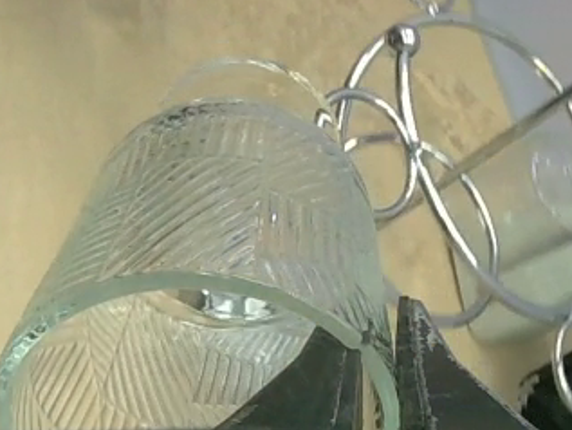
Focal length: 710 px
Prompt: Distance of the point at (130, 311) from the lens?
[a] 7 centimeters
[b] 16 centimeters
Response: b

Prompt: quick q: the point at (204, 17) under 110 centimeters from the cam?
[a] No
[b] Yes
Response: b

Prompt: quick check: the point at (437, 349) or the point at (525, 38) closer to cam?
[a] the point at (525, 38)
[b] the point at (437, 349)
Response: b

